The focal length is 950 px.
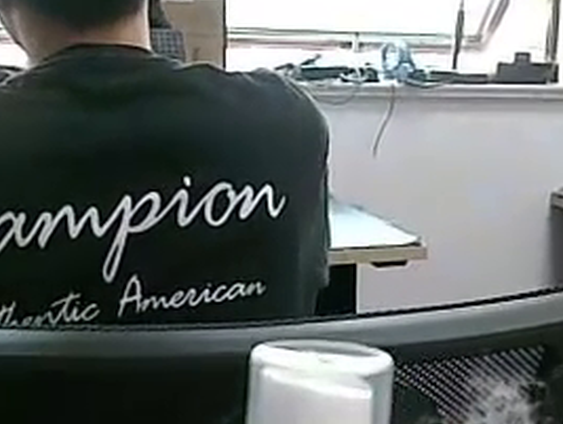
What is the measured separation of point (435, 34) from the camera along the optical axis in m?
2.268

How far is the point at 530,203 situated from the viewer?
2.305 meters

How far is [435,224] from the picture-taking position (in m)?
2.278

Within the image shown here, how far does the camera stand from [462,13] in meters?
2.259

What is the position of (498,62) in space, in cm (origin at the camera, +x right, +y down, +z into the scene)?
(52.1, -35.8, 228.8)

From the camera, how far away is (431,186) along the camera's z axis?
2.257 m

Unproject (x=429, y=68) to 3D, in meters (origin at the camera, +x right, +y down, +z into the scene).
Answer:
(0.350, -0.338, 2.265)

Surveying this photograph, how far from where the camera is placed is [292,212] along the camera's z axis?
0.740 metres

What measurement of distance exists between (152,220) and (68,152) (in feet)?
0.241

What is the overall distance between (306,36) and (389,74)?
8.28 inches

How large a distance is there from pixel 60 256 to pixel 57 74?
133 mm

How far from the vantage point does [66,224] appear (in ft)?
2.214

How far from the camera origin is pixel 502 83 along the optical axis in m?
2.264

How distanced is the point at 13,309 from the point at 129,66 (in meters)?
0.195

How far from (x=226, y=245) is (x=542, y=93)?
1726mm

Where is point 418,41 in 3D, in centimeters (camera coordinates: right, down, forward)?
(32.3, -40.0, 225.7)

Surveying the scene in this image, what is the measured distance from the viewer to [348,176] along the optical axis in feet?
7.337
